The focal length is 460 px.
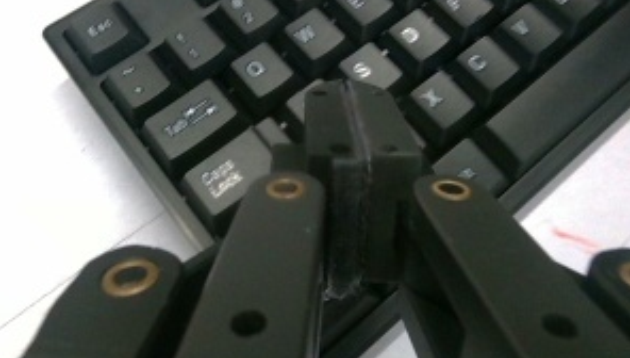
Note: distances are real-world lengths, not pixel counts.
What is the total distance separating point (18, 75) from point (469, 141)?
142 millimetres

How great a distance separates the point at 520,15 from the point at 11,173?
160 millimetres

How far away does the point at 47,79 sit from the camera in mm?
148

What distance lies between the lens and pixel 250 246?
2.48 inches

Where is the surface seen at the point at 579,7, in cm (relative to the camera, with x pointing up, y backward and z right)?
(5.2, -13.8, 8.0)

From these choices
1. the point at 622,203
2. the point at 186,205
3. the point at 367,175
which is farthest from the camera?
the point at 622,203

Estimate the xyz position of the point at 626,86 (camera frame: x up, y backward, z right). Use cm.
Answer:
(2.7, -13.5, 9.2)

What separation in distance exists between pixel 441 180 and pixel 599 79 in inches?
3.36

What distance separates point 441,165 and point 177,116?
71 millimetres

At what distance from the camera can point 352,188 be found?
81 millimetres

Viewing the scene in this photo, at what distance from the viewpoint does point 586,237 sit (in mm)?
134

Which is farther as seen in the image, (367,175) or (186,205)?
(186,205)

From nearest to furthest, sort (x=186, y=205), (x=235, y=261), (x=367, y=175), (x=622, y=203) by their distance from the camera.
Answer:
(x=235, y=261), (x=367, y=175), (x=186, y=205), (x=622, y=203)

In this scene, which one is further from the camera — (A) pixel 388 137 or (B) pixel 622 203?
(B) pixel 622 203

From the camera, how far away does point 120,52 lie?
0.429 feet

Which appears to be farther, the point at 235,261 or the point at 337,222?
the point at 337,222

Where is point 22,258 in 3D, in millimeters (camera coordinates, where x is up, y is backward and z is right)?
(-22, -129, -82)

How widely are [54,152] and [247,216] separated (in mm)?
102

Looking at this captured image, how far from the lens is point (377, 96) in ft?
0.322

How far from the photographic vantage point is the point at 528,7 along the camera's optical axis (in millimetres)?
137

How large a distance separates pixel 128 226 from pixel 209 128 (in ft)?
0.133

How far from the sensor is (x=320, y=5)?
140 millimetres

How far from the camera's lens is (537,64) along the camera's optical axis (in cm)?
13.4
